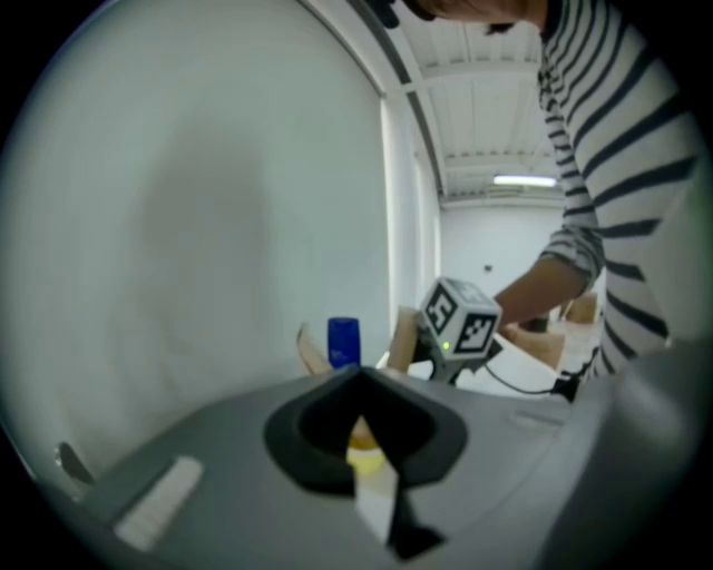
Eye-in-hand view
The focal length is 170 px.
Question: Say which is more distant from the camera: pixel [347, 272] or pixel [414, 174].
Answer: Comparing pixel [347, 272] with pixel [414, 174], the object at greater depth is pixel [414, 174].

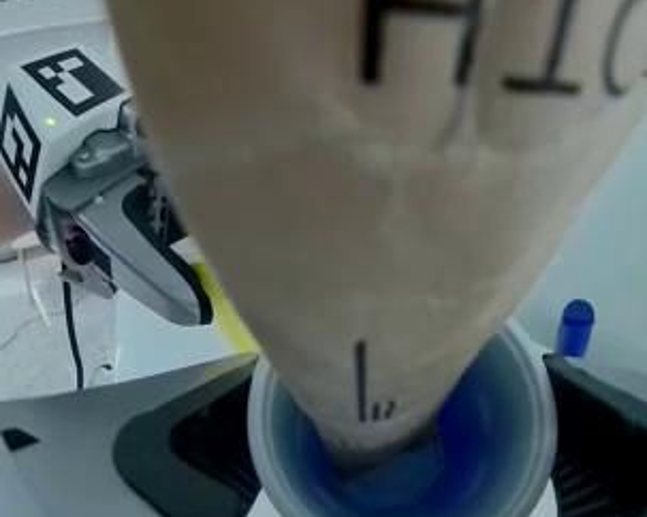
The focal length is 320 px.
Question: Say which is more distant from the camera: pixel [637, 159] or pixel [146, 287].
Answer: Comparing pixel [637, 159] with pixel [146, 287], the object at greater depth is pixel [637, 159].

